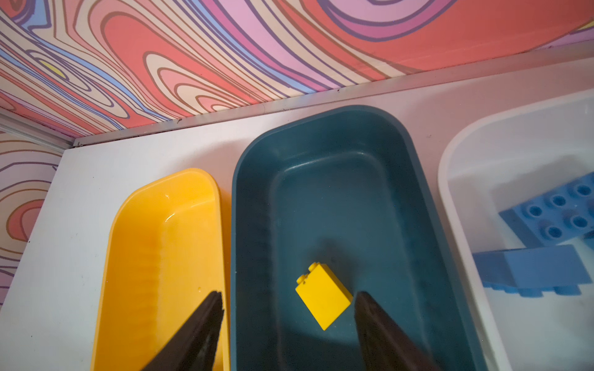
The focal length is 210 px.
(1) If the blue lego at (x=527, y=272) were removed, would the number of items to the right of the gripper, from the camera's view, go down?
a: yes
b: no
Solution: a
(2) If you swept your gaze across the photo from one side edge to the other, which edge, left or right, should you start from to reach the blue lego at (x=527, y=272) as early as possible?
a: left
b: right
Solution: b
(3) Lowering the maximum range of a depth filter until one of the yellow lego at (x=324, y=295) or the blue lego at (x=527, y=272) is dropped, which goes first?
a: the blue lego
b: the yellow lego
Solution: b
